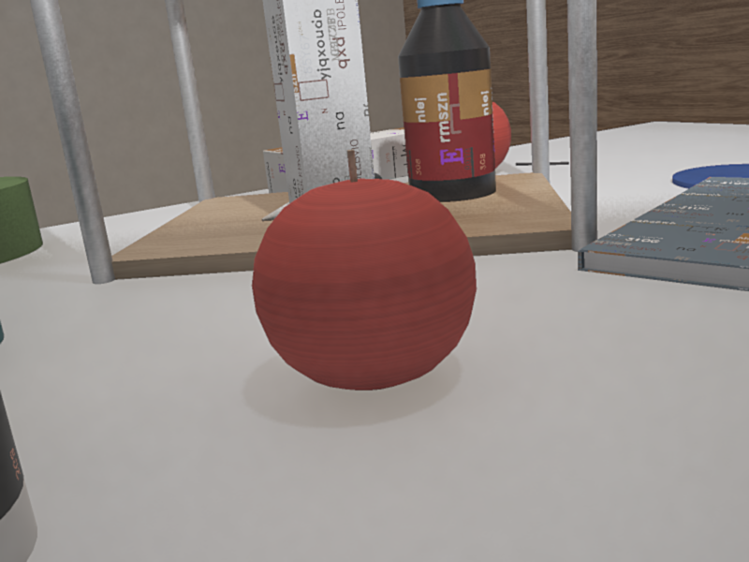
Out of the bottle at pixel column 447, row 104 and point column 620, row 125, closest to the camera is the bottle at pixel column 447, row 104.
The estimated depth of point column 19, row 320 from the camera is 35.6 centimeters.
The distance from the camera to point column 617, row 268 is 33.5 centimeters.
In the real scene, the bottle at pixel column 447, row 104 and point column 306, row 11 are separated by 11.5 centimeters, point to point.
